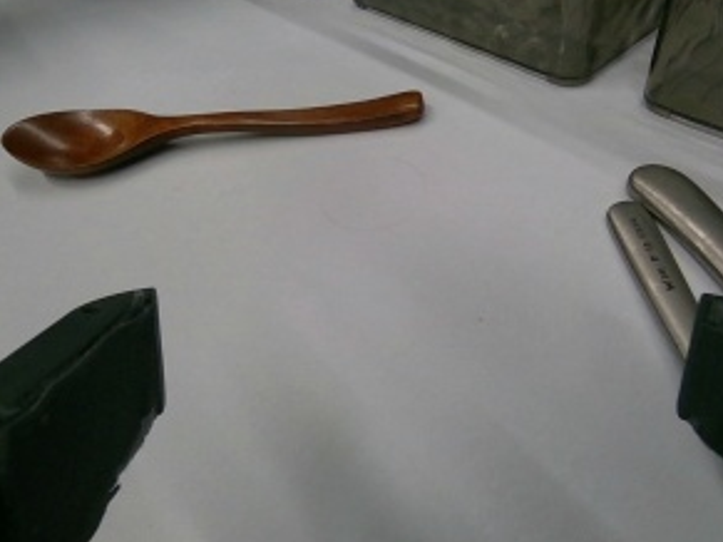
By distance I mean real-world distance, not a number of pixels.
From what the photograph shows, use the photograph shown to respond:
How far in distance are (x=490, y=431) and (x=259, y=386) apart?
6.5 centimetres

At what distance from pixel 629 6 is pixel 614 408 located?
162mm

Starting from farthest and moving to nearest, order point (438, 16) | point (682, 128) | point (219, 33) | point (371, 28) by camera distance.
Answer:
point (219, 33) → point (371, 28) → point (438, 16) → point (682, 128)

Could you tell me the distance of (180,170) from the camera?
22.8 cm

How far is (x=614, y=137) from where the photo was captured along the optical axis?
194 mm

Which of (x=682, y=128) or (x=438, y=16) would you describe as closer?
(x=682, y=128)

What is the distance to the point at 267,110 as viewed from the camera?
0.753 feet

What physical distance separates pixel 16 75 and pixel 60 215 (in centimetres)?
15.4

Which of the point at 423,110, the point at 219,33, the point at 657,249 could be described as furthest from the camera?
the point at 219,33

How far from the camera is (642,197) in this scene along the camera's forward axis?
0.171 metres

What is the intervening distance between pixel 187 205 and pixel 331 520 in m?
0.135

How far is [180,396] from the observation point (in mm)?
157

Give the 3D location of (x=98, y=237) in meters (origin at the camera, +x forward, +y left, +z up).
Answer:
(0.210, 0.102, 0.013)

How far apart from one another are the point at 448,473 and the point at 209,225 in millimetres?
125

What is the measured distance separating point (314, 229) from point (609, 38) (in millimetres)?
140

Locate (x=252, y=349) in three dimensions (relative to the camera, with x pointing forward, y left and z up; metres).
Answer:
(0.163, 0.033, -0.024)

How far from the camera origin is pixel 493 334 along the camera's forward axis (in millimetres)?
152

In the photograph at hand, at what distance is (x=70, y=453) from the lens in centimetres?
6.2

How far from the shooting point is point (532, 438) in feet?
0.433

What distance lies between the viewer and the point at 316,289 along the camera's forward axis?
0.174 meters

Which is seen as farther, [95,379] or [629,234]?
[629,234]

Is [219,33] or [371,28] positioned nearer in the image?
[371,28]

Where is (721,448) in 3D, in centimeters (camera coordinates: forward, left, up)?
(8.0, -5.4, -2.7)
